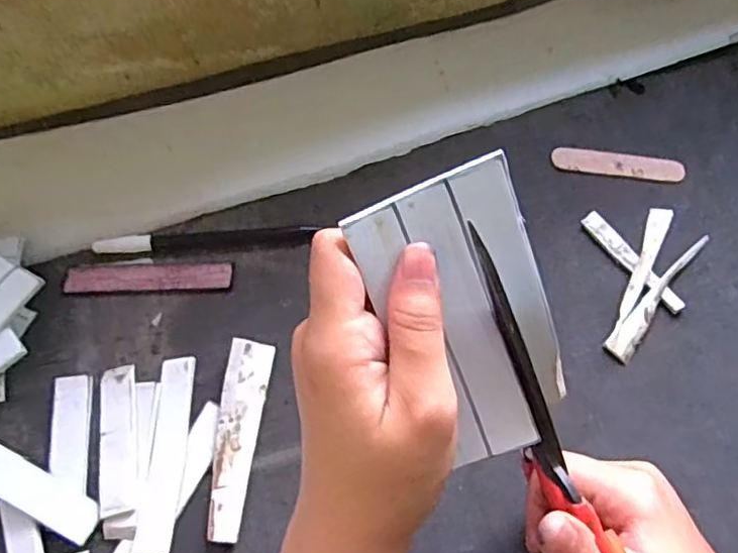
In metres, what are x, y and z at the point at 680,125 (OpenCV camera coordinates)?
(0.223, -0.108, 0.428)

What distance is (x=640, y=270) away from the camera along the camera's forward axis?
0.383 metres

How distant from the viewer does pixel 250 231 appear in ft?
1.367

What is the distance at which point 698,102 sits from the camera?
0.434 m

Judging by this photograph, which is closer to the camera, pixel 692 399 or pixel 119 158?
pixel 692 399

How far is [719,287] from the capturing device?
0.382 m

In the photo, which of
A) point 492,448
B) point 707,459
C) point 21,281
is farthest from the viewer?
point 21,281

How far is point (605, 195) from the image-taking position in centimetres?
40.9

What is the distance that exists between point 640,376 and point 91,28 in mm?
413

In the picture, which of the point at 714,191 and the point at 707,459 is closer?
the point at 707,459

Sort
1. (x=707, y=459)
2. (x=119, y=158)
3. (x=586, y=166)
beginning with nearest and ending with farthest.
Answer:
1. (x=707, y=459)
2. (x=586, y=166)
3. (x=119, y=158)

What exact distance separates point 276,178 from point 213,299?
0.317 ft

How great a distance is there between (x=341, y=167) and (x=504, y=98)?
12.6 centimetres

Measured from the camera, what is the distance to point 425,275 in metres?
0.214

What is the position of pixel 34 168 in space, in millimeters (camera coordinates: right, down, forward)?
(-237, -78, 454)

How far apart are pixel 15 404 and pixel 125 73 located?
23.5 centimetres

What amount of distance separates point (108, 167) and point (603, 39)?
37.6 centimetres

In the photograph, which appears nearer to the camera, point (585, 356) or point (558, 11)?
point (585, 356)

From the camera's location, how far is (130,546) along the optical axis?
0.333 meters

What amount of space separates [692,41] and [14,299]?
0.487 meters

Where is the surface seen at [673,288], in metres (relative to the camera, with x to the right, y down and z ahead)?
(0.192, 0.007, 0.381)

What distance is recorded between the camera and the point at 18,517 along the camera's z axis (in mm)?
342

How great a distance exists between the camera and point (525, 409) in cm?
23.6
